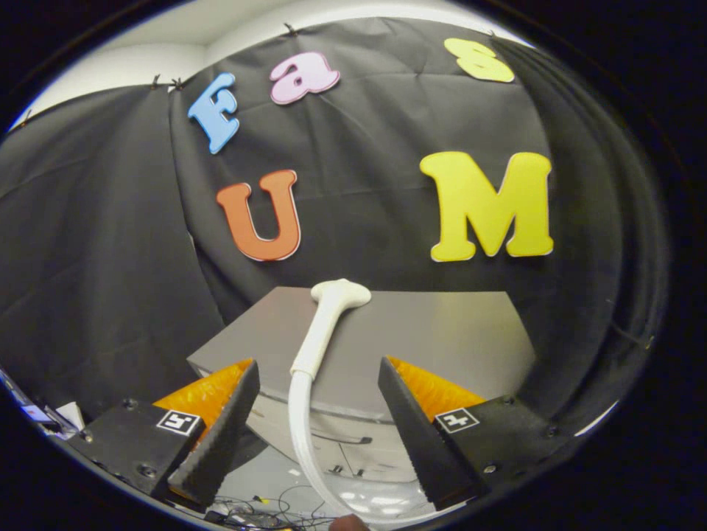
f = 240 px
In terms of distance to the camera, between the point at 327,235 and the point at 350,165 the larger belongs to the point at 327,235.
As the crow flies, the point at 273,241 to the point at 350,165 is 34 cm.
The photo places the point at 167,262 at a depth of 64 cm.
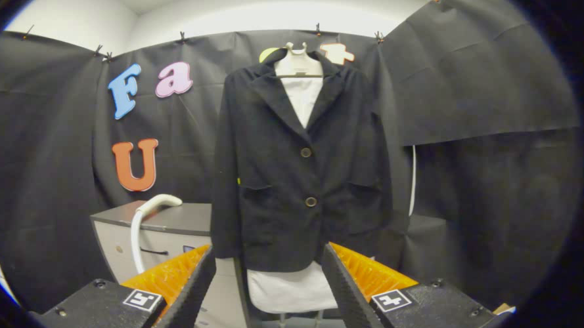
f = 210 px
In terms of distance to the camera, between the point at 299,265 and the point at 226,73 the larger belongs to the point at 226,73.
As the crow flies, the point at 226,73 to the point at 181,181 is 66 cm.
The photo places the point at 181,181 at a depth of 94 cm.
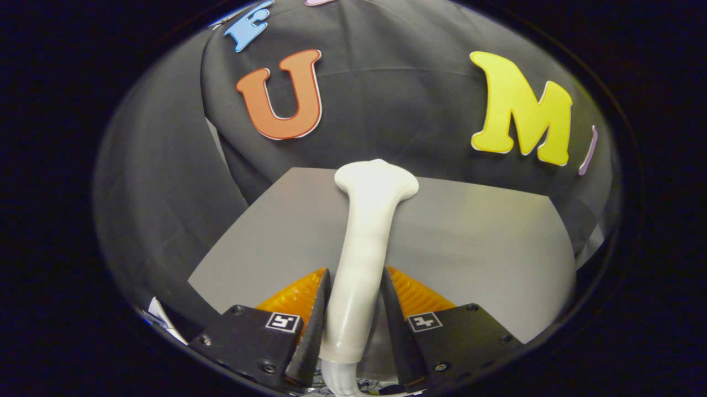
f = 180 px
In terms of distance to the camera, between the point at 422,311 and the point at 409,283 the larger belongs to the point at 409,283.
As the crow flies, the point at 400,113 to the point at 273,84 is 34 cm.
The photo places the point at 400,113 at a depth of 35 cm.
